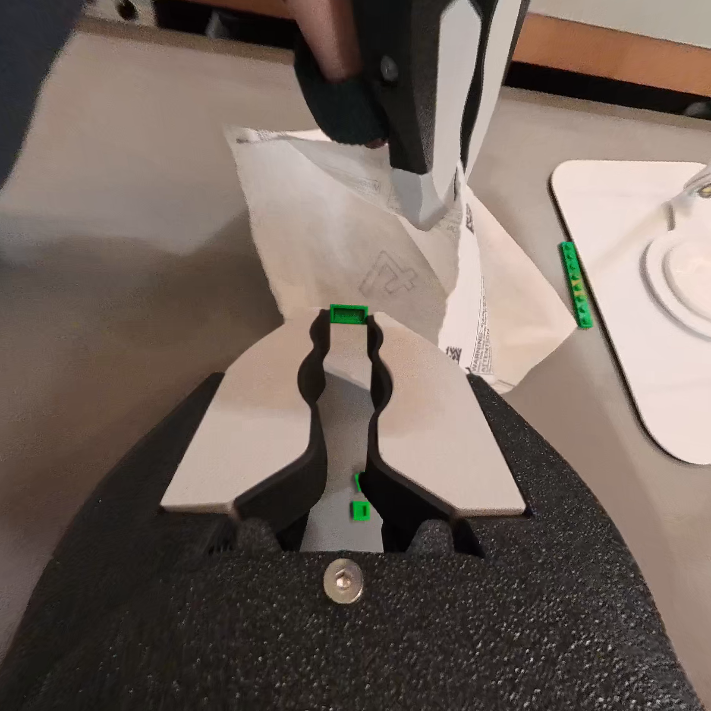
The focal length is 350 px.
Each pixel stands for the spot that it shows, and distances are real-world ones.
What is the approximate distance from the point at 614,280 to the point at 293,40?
1.017 feet

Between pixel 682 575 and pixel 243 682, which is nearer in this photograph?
pixel 243 682

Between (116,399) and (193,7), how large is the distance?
0.31 m

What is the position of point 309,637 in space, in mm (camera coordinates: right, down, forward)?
(-6, 35, 46)

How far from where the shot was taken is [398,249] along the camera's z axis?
0.503 feet

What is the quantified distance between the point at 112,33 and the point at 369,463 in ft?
1.20

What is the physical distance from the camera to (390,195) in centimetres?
15.4

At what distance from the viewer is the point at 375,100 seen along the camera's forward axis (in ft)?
0.34

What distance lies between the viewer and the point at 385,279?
0.16m

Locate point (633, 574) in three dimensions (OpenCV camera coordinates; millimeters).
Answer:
(43, 34, 57)

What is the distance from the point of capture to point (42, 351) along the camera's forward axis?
173 mm

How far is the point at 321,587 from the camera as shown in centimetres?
5.0

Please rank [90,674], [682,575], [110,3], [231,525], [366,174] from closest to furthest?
[90,674] → [231,525] → [366,174] → [682,575] → [110,3]

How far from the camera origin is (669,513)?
198mm

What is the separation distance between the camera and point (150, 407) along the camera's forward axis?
0.17 m

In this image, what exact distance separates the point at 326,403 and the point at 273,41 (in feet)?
0.99

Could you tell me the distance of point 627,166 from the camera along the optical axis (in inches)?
10.94

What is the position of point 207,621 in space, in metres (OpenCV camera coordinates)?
(-0.019, 0.035, 0.046)

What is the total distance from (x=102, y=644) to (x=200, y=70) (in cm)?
33.3

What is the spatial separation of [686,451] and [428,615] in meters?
0.24

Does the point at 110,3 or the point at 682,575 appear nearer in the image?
the point at 682,575

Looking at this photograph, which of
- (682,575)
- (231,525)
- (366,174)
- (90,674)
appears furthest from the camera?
(682,575)

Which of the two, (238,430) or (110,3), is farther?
(110,3)
